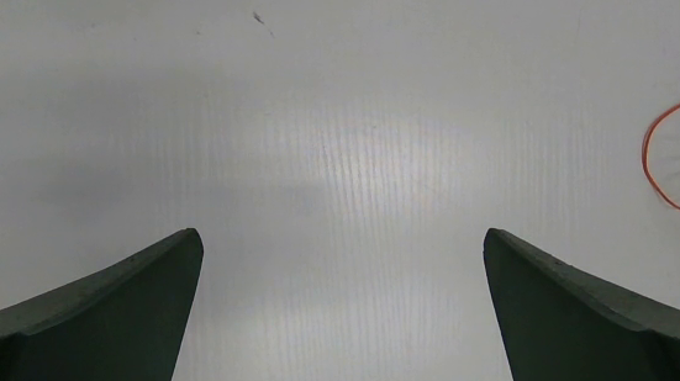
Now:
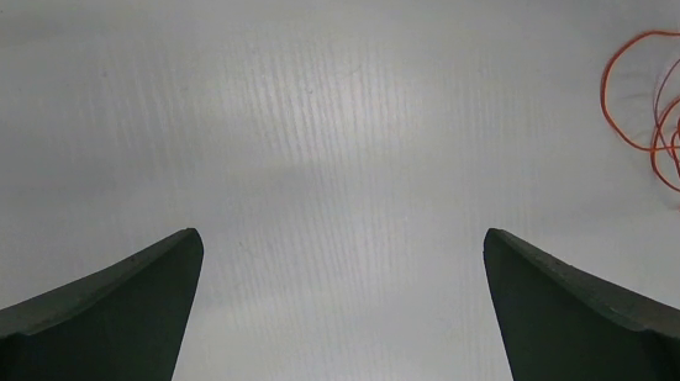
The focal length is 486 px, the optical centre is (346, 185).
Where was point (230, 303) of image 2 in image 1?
[283, 309]
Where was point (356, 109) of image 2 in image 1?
[413, 145]
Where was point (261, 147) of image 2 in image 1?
[327, 170]
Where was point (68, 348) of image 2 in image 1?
on the gripper
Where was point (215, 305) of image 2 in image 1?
[270, 308]
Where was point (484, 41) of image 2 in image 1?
[533, 96]
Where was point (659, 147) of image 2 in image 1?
out of view
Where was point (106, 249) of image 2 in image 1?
hidden
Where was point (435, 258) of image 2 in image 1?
[475, 291]
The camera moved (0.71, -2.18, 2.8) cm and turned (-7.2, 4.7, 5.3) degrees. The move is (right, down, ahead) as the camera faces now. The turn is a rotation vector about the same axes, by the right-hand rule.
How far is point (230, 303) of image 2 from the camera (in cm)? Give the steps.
Same point in image 1: (283, 309)
Lens distortion: small
Without the rotation = (283, 309) rotated by (7.2, -4.7, -5.3) degrees = (253, 254)
Parallax in y = 254 − 303 = -49 px
Pixels from centre = 254 − 185 = 69 px
Depth = (focal length × move down − pixels from centre × move ahead) / parallax = (486 × (-2.18) − 69 × 2.8) / (-49) = (-1059.48 − 193.2) / (-49) = -1252.68 / (-49) = 25.6 cm
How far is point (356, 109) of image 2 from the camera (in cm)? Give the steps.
Same point in image 1: (413, 145)
Lens distortion: small
Without the rotation = (413, 145) rotated by (7.2, -4.7, -5.3) degrees = (367, 79)
Parallax in y = 79 − 109 = -30 px
Pixels from centre = 79 − 185 = -106 px
Depth = (focal length × move down − pixels from centre × move ahead) / parallax = (486 × (-2.18) − (-106) × 2.8) / (-30) = (-1059.48 − (-296.8)) / (-30) = -762.68 / (-30) = 25.4 cm
